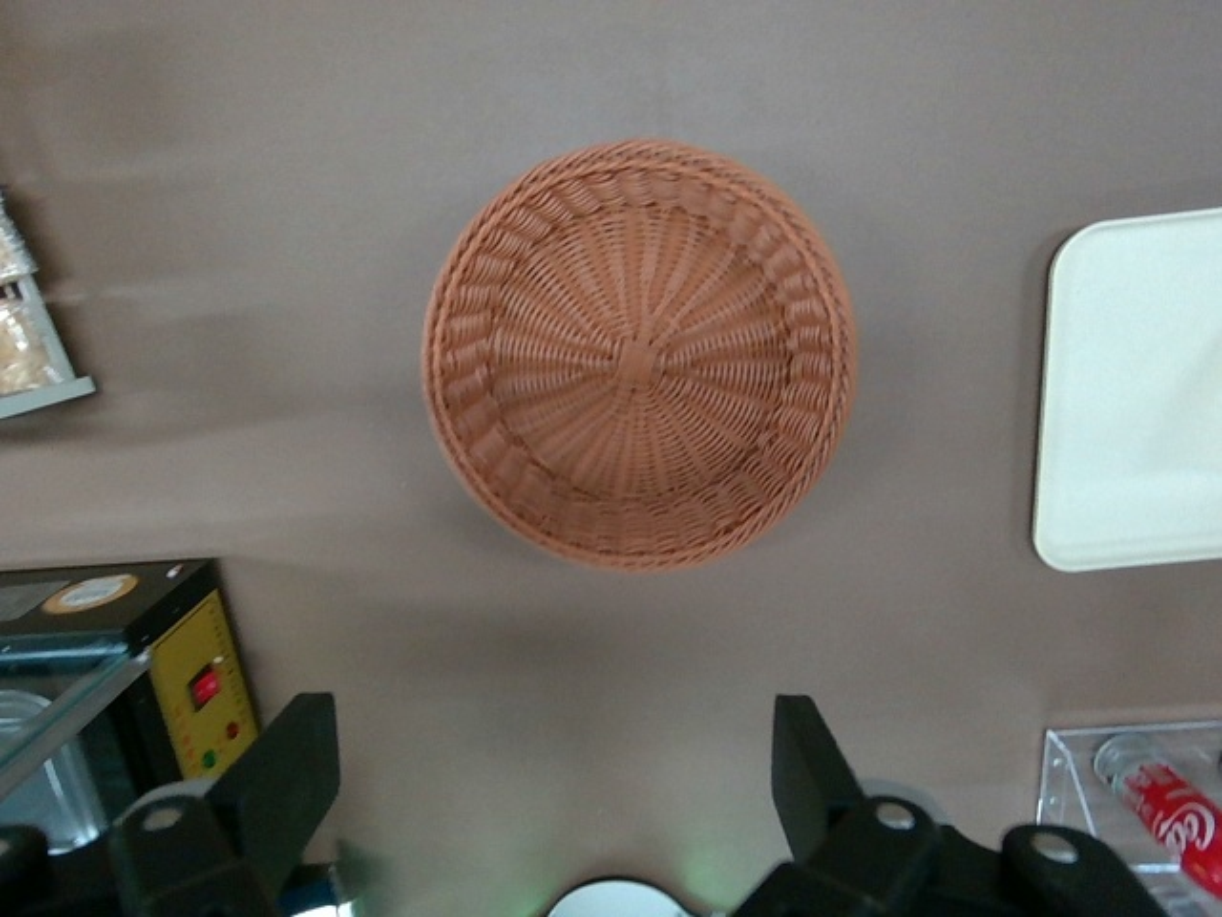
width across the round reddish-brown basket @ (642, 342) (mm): 286
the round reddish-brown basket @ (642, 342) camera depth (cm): 54
